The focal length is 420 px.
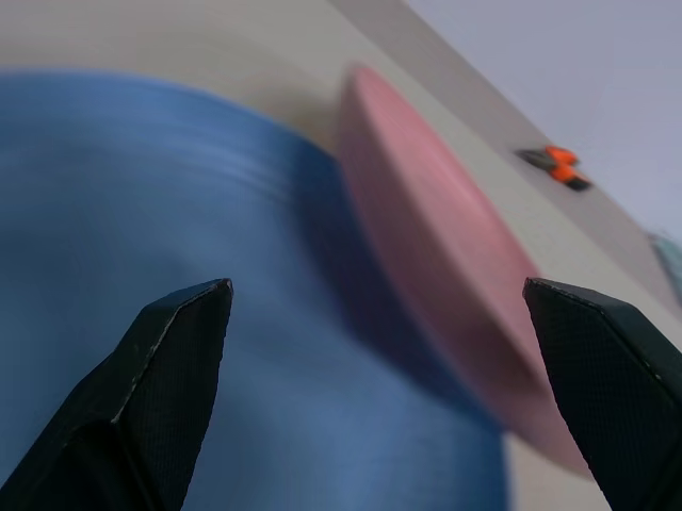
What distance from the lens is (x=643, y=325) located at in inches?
2.81

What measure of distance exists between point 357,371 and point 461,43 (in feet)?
1.64

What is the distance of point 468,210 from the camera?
0.26 metres

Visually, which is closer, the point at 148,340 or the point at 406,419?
the point at 148,340

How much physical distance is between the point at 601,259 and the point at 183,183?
1.305 feet

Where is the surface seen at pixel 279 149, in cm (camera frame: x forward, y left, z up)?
(17.5, 2.6, 4.5)

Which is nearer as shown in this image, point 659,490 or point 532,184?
point 659,490

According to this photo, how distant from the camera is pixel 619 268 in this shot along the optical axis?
0.42m

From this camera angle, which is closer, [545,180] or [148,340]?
[148,340]

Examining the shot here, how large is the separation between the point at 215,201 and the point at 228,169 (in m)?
0.02

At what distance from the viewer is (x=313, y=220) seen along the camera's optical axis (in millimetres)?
169

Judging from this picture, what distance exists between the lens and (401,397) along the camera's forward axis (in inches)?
5.77

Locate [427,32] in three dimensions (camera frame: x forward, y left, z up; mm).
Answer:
(483, -100, 262)

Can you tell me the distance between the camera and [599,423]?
0.07 meters

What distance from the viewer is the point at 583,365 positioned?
78mm

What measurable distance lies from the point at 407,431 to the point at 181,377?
9.2cm

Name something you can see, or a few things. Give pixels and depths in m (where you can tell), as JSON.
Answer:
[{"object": "blue plate", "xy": [214, 213], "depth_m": 0.146}, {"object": "pink plate", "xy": [426, 245]}]

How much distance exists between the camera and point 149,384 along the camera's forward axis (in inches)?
2.46
